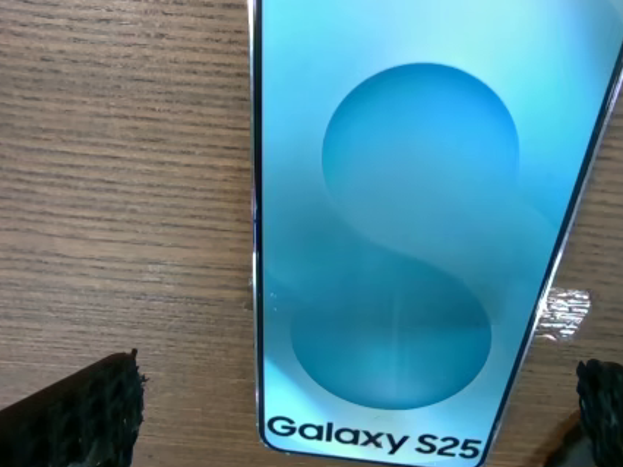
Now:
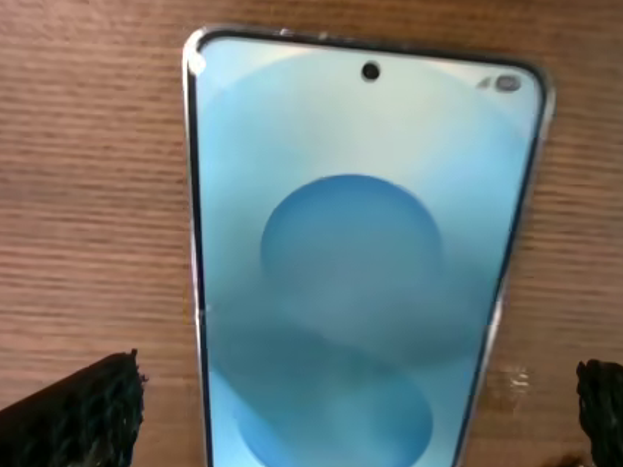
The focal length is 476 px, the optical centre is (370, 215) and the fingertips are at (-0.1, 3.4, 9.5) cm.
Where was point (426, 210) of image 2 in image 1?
[505, 108]
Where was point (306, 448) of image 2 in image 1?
[358, 365]
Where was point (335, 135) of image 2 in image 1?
[409, 18]
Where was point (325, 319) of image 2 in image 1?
[386, 229]
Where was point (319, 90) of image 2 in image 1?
out of view
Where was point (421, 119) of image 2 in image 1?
out of view
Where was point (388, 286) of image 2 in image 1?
[455, 195]
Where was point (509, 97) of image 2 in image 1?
out of view
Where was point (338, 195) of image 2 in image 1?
[408, 90]
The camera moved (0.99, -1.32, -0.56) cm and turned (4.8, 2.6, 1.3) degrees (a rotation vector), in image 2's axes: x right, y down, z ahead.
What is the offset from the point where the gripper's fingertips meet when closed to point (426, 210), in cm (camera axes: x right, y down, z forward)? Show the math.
In image 1: (505, 108)
Lens distortion: small
Without the rotation = (505, 108) rotated by (-4.8, -2.6, -1.3) degrees = (478, 148)
Disparity in y = 148 - 210 = -62 px
Pixels from centre = 148 - 215 = -67 px
Depth = (focal length * move down - pixels from centre * move ahead) / disparity = (476 * (-1.32) - (-67) * (-0.56)) / (-62) = (-628.32 - 37.52) / (-62) = -665.84 / (-62) = 10.7 cm
Right of the camera = (x - centre x) * depth / focal length = (426 - 370) * 10.7 / 476 = 1.3 cm
Down from the camera = (y - centre y) * depth / focal length = (210 - 215) * 10.7 / 476 = -0.1 cm
From the fingertips = (right, down, depth) - fingertips = (1.3, -0.1, 10.7) - (-0.1, 3.4, 9.5) = (1.4, -3.5, 1.2) cm
Between the fingers? no
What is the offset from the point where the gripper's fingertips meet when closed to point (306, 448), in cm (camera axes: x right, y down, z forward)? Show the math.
In image 1: (358, 365)
Lens distortion: small
Without the rotation = (358, 365) rotated by (-4.8, -2.6, -1.3) degrees = (340, 411)
Disparity in y = 411 - 448 = -37 px
Pixels from centre = 411 - 215 = 196 px
Depth = (focal length * move down - pixels from centre * move ahead) / disparity = (476 * (-1.32) - 196 * (-0.56)) / (-37) = (-628.32 - (-109.76)) / (-37) = -518.56 / (-37) = 14.0 cm
Right of the camera = (x - centre x) * depth / focal length = (306 - 370) * 14.0 / 476 = -1.9 cm
Down from the camera = (y - centre y) * depth / focal length = (448 - 215) * 14.0 / 476 = 6.9 cm
From the fingertips = (right, down, depth) - fingertips = (-1.9, 6.9, 14.0) - (-0.1, 3.4, 9.5) = (-1.8, 3.5, 4.5) cm
Between the fingers? no
